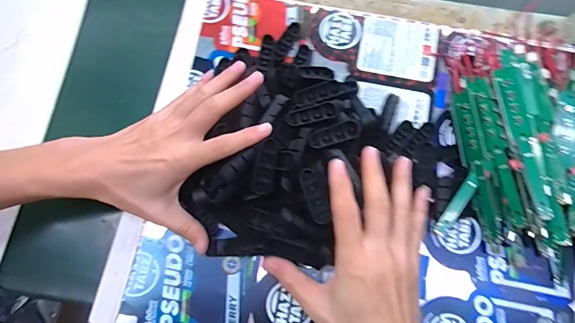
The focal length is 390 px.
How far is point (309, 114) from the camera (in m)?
0.354
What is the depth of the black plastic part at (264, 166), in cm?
33.4
